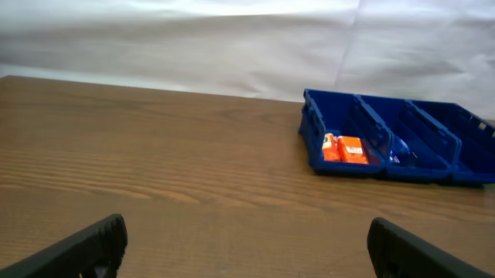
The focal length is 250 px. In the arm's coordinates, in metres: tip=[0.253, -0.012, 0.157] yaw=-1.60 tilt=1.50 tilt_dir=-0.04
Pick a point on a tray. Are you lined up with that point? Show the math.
Tray: pixel (421, 171)
Where the gripper would land, going straight down: below the picture
Offset right in the picture ≈ 0.264 m
Offset up in the picture ≈ 0.240 m
Picture right, in the arm's axes = (cos(yaw), sin(yaw)) = (cos(-1.60), sin(-1.60)) = (-0.029, -1.000)
Picture up, in the arm's axes = (-sin(yaw), cos(yaw)) = (1.000, -0.029)
Move = offset right × picture right + offset up × picture up = 0.264 × (-0.029, -1.000) + 0.240 × (1.000, -0.029) = (0.232, -0.271) m
Target = tip + move = (0.253, -0.012) + (0.232, -0.271) = (0.485, -0.283) m
Distance to move = √(0.232² + (-0.271)²) = 0.357 m
Lined up (within 0.02 m)? 0.357 ≥ 0.02, so no
